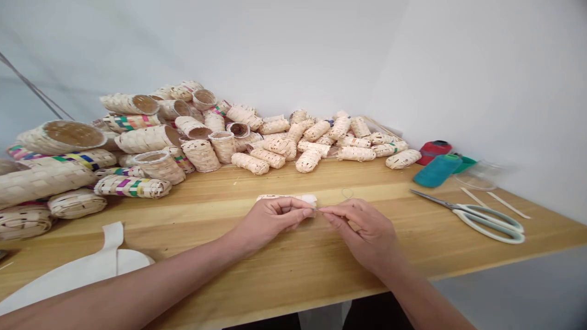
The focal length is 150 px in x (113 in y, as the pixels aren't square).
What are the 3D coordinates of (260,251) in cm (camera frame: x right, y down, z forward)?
(-5.2, 17.8, 22.3)

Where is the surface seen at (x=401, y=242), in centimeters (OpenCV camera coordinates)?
(17.6, 16.9, 24.0)

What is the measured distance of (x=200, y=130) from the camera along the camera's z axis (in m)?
0.443

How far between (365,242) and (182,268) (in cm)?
20.2

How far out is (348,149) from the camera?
0.457 meters

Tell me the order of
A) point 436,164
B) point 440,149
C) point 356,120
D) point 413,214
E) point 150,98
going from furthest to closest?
point 356,120 → point 440,149 → point 150,98 → point 436,164 → point 413,214

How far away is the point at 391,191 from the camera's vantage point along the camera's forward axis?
0.354m

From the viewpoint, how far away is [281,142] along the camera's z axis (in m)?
0.394

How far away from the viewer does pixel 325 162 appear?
480mm

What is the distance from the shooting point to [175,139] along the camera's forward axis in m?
0.416

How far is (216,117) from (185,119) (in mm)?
98

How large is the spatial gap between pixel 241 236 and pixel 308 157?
301 millimetres

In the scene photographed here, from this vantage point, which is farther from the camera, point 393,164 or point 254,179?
point 393,164

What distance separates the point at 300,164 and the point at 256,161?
11.9cm

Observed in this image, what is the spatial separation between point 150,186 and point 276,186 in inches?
10.46

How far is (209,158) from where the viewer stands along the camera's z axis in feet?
1.289

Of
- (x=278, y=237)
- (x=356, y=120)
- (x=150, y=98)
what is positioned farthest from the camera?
(x=356, y=120)

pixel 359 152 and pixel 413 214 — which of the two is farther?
pixel 359 152

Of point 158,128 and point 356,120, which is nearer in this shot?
point 158,128

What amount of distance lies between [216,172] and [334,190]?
13.20 inches

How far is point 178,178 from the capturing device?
1.166 ft

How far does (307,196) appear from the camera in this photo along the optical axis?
0.880 feet

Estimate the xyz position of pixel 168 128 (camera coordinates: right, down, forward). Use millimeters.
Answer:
(-343, -133, 397)
